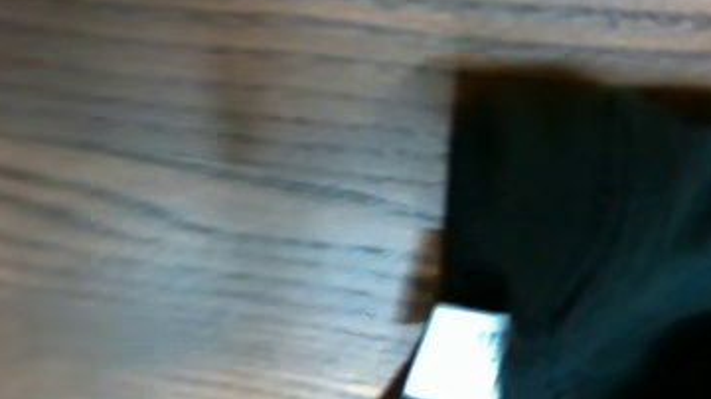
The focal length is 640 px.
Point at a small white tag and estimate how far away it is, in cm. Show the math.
Location: (455, 368)
Edge pixels: (417, 350), (499, 365)
Size in pixels = √((499 - 417)² + (365 - 350)²) = 83 px
Real size ≈ 1.8 cm
Distance from the camera = focal length · real size / size in pixels = 640 · 1.8 / 83 = 13.9 cm
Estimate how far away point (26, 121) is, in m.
0.11
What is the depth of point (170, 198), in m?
0.12
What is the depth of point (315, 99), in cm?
10.8
